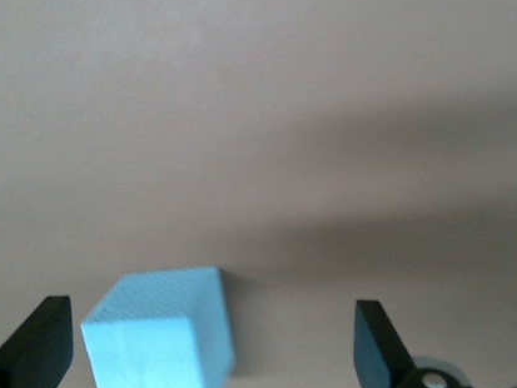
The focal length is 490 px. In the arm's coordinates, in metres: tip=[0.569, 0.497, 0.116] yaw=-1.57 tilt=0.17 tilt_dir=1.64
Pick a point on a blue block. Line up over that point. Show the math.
Blue block: pixel (159, 341)
Going straight down, the gripper lands at: (262, 213)
Offset right in the picture: about -0.039 m
Offset up in the picture: about -0.042 m
Picture right, in the arm's axes = (cos(yaw), sin(yaw)) = (cos(-1.57), sin(-1.57)) = (0.001, -1.000)
Picture up, in the arm's axes = (-sin(yaw), cos(yaw)) = (1.000, 0.001)
Move = offset right * picture right + offset up * picture up = -0.039 * (0.001, -1.000) + (-0.042) * (1.000, 0.001) = (-0.042, 0.039) m
New position = tip + move = (0.569, 0.497) + (-0.042, 0.039) = (0.527, 0.536) m
Distance to move = sqrt((-0.042)^2 + 0.039^2) = 0.057 m
Lined up before the move (within 0.02 m)? 0.057 >= 0.02, so no
